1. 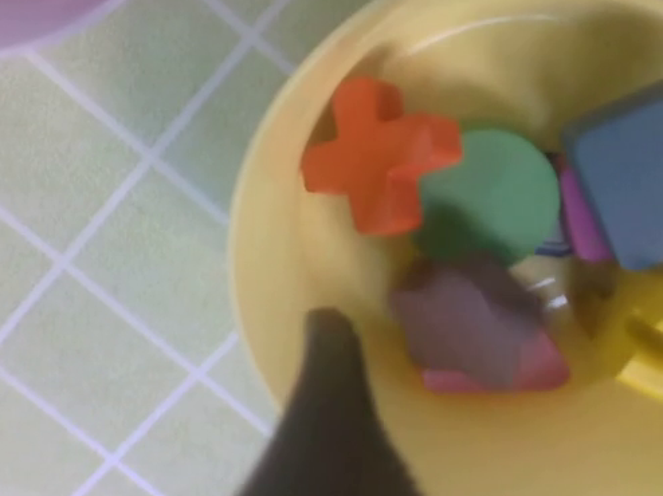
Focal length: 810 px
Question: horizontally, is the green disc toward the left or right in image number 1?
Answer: right

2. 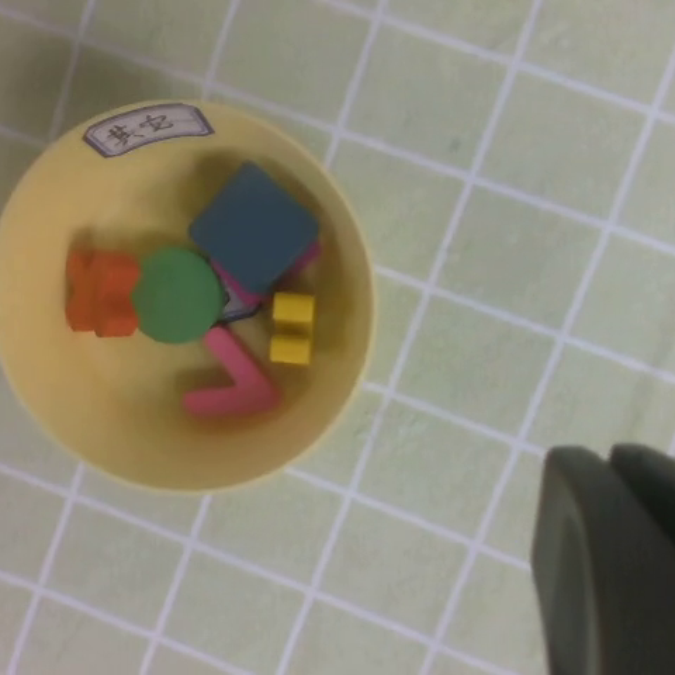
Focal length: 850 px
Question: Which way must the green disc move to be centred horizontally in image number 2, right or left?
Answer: right

